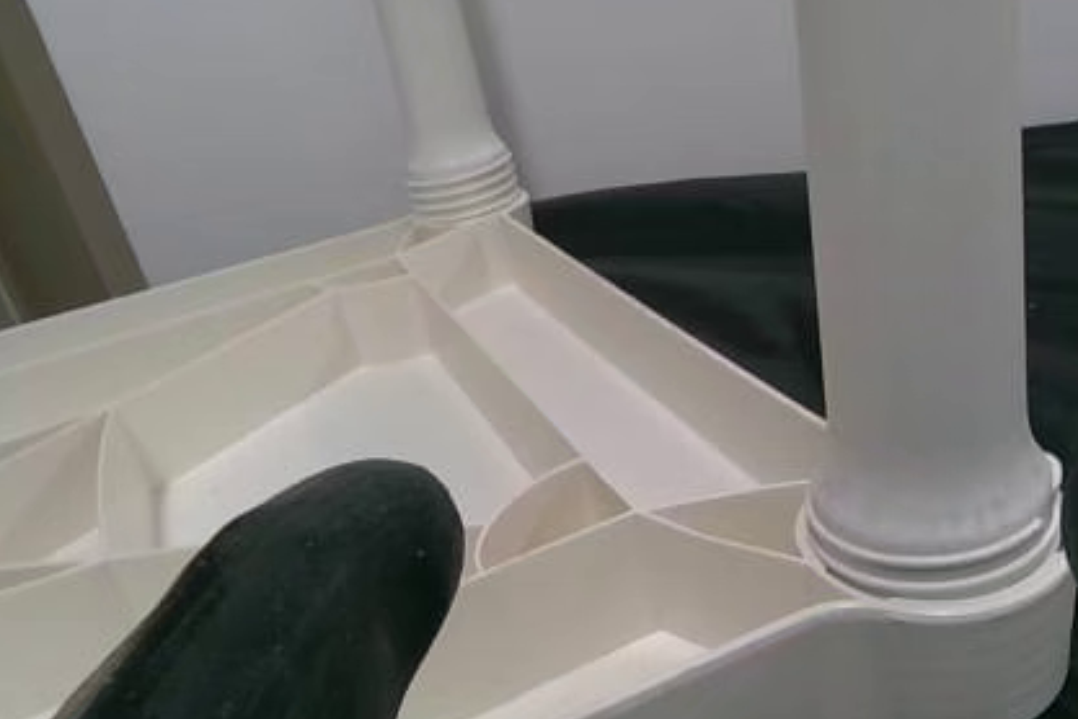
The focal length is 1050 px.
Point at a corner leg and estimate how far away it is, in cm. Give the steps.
Pixel: (911, 169)
Edges: (810, 192), (1019, 184)
Size in pixels = √((1019 - 810)² + (192 - 184)²) = 209 px
True size ≈ 3.7 cm
Distance = focal length · true size / size in pixels = 1050 · 3.7 / 209 = 18.6 cm
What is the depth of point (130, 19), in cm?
50.3
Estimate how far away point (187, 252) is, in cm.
53.5
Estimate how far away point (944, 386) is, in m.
0.199
